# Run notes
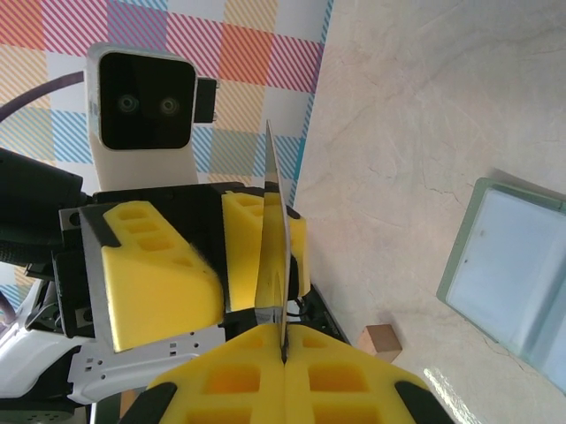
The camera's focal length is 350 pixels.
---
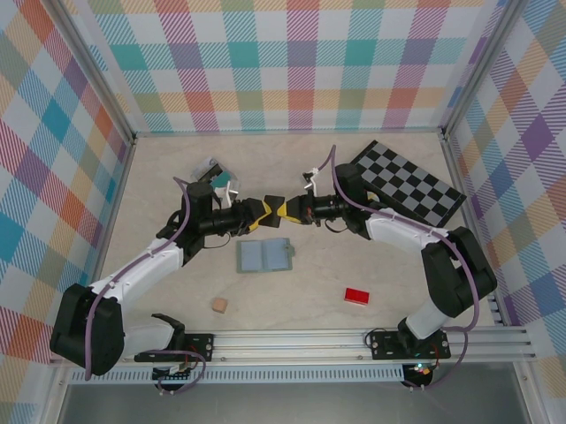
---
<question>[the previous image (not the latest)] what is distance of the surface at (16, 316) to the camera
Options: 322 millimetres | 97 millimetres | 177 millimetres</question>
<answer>322 millimetres</answer>
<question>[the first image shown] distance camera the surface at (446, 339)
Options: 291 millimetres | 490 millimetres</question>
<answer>291 millimetres</answer>
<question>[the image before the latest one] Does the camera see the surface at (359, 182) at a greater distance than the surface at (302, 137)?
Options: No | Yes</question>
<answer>No</answer>
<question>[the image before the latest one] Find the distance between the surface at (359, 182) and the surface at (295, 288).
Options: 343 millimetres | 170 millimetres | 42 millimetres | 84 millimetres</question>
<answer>343 millimetres</answer>
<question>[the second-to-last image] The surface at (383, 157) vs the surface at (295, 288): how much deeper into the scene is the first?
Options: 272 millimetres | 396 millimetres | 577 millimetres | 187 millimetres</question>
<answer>272 millimetres</answer>
